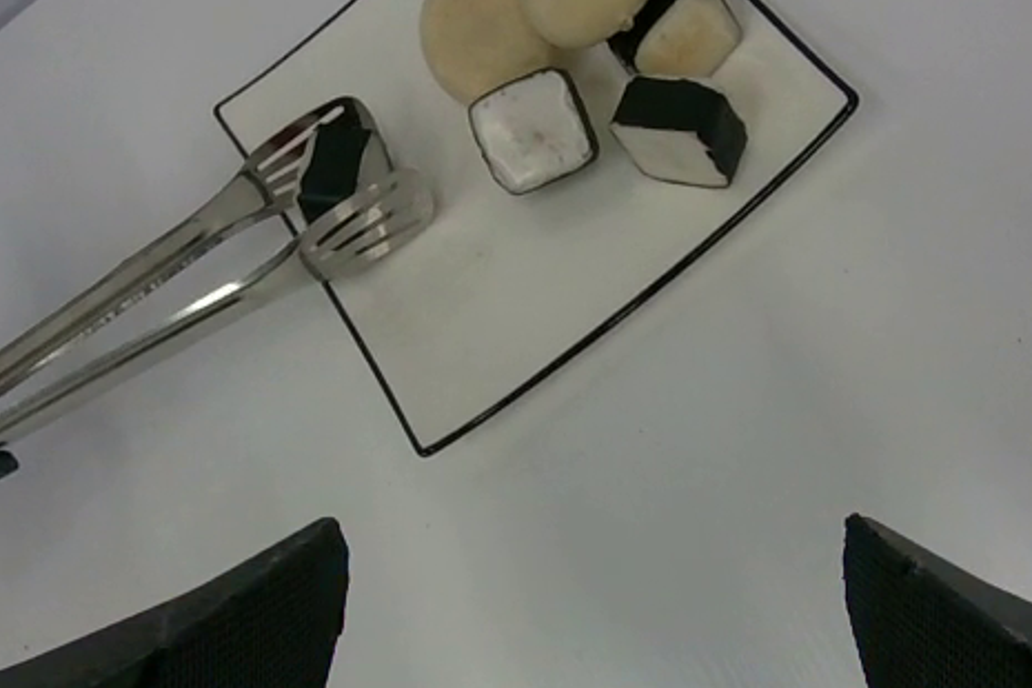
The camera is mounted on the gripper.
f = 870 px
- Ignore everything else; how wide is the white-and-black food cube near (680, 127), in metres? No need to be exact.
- Somewhere near 0.05m.
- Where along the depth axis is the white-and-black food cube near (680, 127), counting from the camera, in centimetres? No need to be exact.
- 30cm, roughly.
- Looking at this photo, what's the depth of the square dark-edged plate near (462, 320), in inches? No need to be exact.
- Its depth is about 15in.
